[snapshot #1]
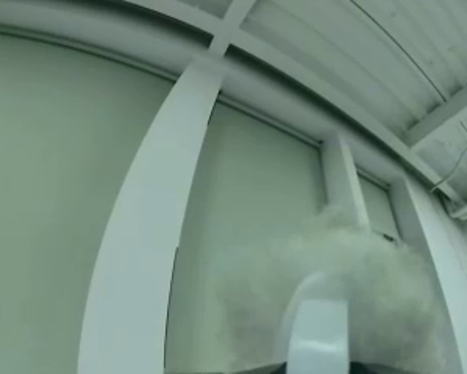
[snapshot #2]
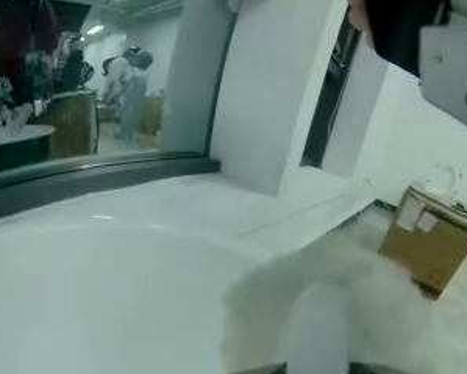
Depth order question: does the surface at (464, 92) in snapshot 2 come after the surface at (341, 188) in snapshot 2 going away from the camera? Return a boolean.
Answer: false
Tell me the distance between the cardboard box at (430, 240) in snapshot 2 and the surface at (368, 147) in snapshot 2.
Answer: Around 0.77 m.
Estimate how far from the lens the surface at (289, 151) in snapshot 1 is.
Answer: Close to 1.53 m.
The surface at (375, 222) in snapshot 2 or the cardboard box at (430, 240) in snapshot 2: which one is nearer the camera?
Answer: The cardboard box at (430, 240) in snapshot 2 is nearer.
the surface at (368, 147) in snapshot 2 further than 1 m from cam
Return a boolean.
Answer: true
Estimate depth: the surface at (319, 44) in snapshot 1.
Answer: 1.48 m or so.
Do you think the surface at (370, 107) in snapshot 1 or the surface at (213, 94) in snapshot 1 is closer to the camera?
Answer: the surface at (213, 94) in snapshot 1
